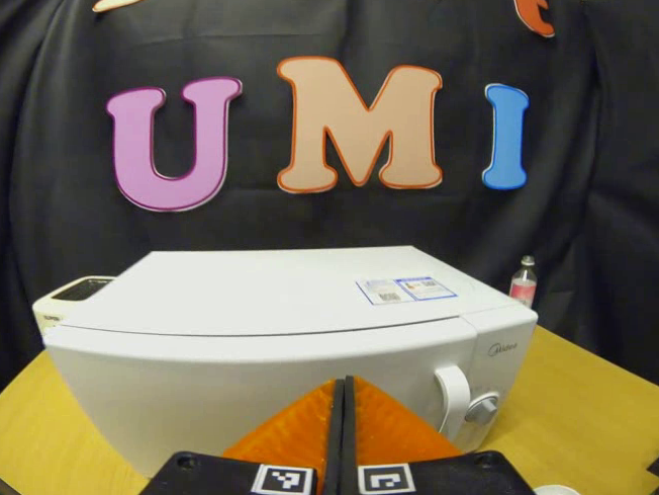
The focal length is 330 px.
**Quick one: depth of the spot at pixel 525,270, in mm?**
I'd say 583 millimetres.

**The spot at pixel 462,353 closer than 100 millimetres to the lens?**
No

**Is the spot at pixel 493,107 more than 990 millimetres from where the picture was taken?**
No

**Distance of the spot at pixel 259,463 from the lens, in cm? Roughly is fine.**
Maybe 7 centimetres.

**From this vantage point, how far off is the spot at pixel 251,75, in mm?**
The spot at pixel 251,75 sits about 527 millimetres away.

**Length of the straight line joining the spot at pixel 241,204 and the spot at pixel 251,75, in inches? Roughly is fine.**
Roughly 11 inches in a straight line.

